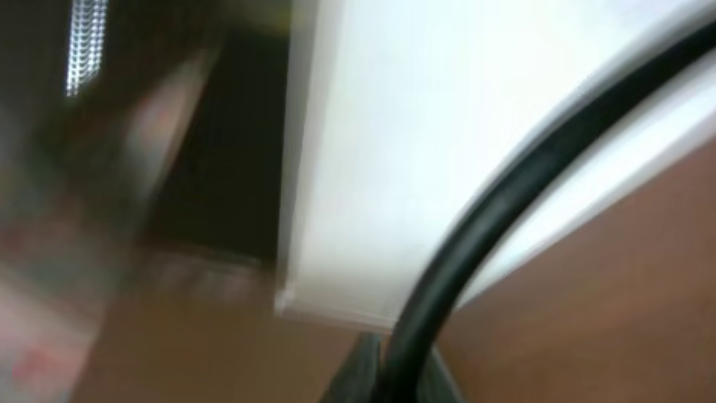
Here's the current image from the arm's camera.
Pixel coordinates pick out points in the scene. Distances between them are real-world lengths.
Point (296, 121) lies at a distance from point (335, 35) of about six inches.
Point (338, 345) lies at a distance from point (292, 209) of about twenty-three inches.
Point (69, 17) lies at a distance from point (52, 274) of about twenty-seven inches.
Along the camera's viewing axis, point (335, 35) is seventeen inches out.
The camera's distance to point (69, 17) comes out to thirty-eight inches.
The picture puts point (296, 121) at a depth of twenty-two inches.
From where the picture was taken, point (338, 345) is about fifty inches away.
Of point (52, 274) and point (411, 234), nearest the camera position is point (411, 234).
